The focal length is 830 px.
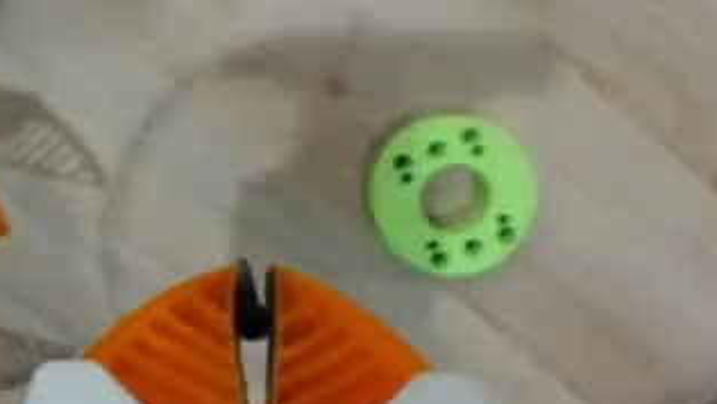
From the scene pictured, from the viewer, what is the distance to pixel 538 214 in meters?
0.491

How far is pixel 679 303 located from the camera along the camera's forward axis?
0.511m

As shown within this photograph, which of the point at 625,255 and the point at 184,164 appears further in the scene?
the point at 625,255

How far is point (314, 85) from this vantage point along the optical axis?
1.520ft

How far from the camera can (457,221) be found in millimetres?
473

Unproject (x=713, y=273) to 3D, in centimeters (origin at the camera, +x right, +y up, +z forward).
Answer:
(20.2, -4.2, 51.1)

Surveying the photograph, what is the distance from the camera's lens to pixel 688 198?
50.2cm

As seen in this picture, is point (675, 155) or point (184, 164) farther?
point (675, 155)

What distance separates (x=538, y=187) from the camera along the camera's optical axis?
0.489m

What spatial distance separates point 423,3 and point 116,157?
0.616 ft

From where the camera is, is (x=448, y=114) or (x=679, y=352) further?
(x=679, y=352)

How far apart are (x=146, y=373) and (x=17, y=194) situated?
33.6 cm

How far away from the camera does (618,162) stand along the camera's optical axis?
494 millimetres

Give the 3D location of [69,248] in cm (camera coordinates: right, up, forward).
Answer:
(-16.6, -2.6, 45.8)

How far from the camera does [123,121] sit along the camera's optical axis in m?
0.452

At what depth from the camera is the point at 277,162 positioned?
46.7 centimetres

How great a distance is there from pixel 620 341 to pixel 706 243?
0.073 meters

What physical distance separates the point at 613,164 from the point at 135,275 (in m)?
0.278

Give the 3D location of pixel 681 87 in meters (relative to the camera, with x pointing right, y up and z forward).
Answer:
(0.175, 0.062, 0.493)

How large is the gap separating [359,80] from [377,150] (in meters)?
0.040

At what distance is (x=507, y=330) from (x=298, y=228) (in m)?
0.137
